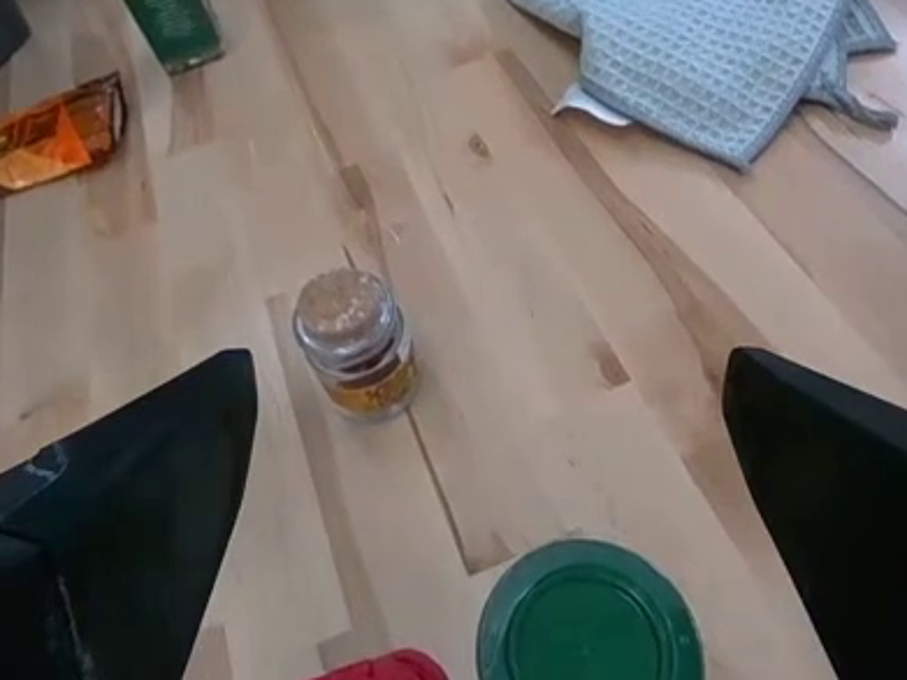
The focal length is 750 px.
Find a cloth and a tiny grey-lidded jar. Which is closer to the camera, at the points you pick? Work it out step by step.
Cloth: at (710, 5), depth ≈ 39.3 cm
Tiny grey-lidded jar: at (351, 330), depth ≈ 26.9 cm
Depths: 26.9 < 39.3
Answer: tiny grey-lidded jar
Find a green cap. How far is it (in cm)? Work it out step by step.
Position in the image: (588, 620)
Opposite edges: (485, 610), (687, 610)
Apparent span = 687 − 485 = 202 px
True span ≈ 4.1 cm
Distance = focal length × true span / apparent span = 750 × 4.1 / 202 = 15.2 cm
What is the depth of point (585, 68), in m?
0.39
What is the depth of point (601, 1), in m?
0.40
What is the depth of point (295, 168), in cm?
41.2
